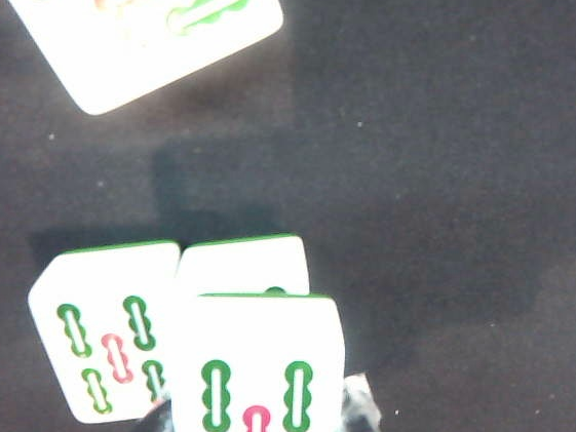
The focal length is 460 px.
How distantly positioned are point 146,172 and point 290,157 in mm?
39

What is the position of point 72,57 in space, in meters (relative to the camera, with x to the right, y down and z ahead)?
(-0.043, -0.032, 0.096)

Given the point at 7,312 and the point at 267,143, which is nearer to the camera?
the point at 267,143

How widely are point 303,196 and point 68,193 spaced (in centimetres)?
6.3

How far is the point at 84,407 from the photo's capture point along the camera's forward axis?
13.0cm

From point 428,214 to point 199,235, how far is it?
67mm

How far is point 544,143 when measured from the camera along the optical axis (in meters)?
0.128

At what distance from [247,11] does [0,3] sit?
0.061 meters

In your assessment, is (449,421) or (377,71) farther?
(449,421)

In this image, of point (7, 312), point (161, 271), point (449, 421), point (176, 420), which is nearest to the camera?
point (176, 420)

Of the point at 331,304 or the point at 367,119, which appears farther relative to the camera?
the point at 367,119

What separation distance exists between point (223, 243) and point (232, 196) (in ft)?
0.044

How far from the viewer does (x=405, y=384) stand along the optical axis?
0.538 feet

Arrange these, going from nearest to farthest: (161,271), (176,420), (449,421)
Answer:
(176,420), (161,271), (449,421)

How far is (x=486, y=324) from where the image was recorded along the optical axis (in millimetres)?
154

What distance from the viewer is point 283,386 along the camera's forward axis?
0.322 feet

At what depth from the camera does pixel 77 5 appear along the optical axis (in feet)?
0.305

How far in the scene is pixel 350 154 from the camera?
0.127 metres

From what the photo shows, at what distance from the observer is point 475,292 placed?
14.8 centimetres

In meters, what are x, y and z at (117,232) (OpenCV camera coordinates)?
(-0.048, 0.005, 0.133)

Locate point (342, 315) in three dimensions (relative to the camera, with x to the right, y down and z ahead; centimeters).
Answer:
(1.8, 3.2, 14.9)

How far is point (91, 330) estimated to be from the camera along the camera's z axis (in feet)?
0.391
